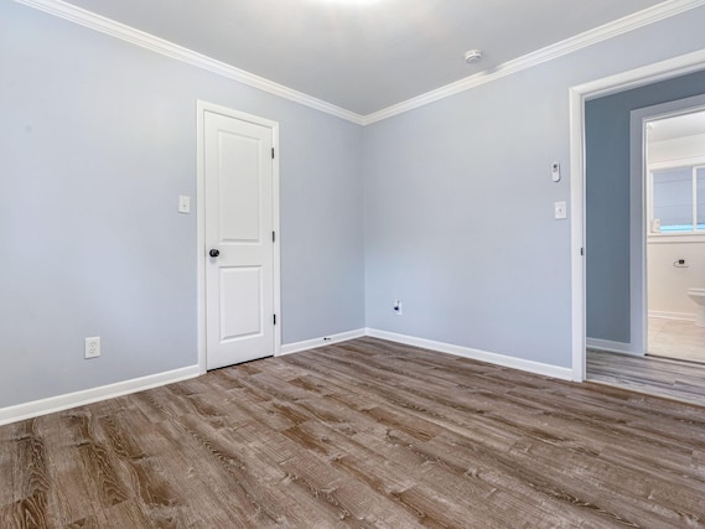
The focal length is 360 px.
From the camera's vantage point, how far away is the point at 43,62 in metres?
2.22

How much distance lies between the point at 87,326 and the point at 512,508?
101 inches

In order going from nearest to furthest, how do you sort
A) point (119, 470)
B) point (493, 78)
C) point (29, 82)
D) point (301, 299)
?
point (119, 470) → point (29, 82) → point (493, 78) → point (301, 299)

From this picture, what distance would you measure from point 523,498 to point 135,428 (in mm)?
1938

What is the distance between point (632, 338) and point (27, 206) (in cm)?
480

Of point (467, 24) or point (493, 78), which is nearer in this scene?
point (467, 24)

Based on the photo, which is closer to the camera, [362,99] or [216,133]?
[216,133]

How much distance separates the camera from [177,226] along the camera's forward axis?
2766 millimetres

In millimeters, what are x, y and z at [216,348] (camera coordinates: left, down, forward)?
(1112, 687, 2989)

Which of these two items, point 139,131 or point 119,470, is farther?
point 139,131

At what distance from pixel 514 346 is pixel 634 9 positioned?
243cm

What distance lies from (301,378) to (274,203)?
1585 millimetres

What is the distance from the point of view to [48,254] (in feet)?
7.30

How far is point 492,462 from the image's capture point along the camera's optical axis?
5.29 feet

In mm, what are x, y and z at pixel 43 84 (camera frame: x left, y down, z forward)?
(1857, -1083, 2216)

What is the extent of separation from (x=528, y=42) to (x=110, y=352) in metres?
3.65

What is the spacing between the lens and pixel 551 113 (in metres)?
2.75

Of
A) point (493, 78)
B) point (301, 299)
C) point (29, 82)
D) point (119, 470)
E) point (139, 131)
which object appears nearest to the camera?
point (119, 470)

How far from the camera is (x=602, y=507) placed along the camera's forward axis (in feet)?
4.32

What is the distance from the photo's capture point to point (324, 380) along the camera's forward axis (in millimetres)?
2726

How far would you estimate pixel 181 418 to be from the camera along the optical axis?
2.12 meters

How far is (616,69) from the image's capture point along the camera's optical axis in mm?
2458

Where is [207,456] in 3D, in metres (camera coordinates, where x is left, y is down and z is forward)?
(0.68, 0.90, 1.71)
